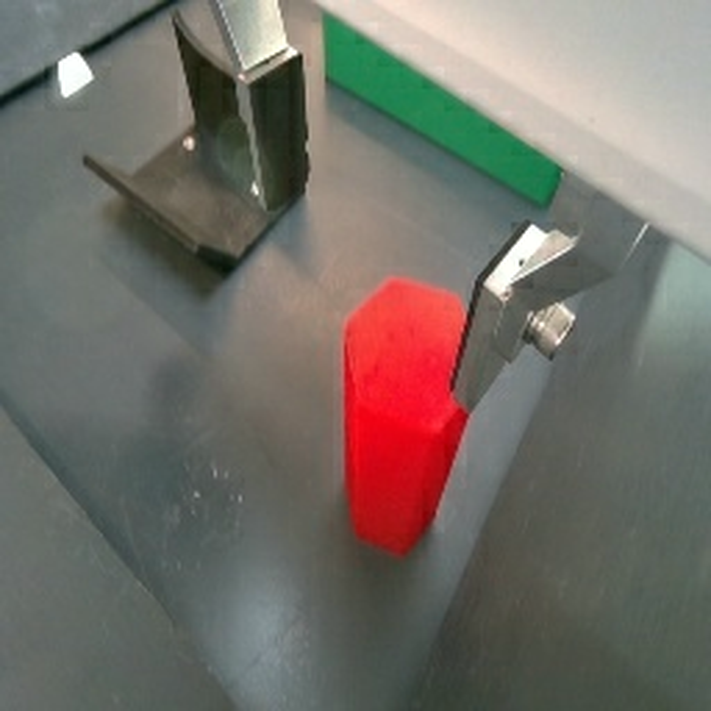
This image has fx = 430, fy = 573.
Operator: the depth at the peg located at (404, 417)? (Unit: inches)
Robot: 5.6 inches
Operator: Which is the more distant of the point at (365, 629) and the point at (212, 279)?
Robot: the point at (212, 279)
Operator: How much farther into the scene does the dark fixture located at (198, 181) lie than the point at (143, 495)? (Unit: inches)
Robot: 4.2 inches
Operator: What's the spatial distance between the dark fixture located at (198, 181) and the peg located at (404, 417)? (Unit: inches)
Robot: 10.7 inches
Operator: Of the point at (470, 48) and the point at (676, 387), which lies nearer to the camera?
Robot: the point at (470, 48)
